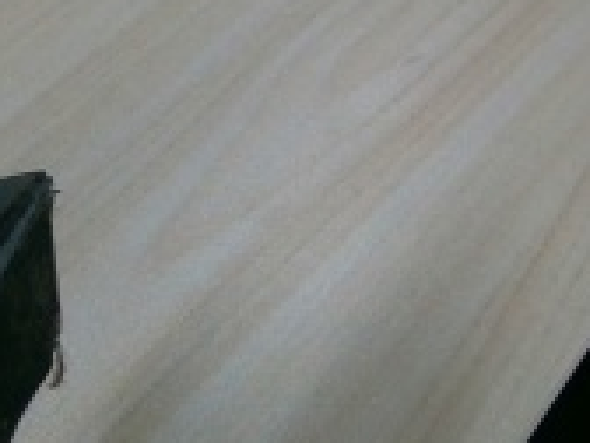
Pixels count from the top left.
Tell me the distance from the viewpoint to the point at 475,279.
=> 13.7 cm.
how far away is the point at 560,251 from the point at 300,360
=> 5.2 cm.
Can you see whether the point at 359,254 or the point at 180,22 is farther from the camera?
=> The point at 180,22.
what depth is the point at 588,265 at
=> 14.0 cm.
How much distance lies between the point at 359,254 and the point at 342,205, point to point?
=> 1.0 cm.
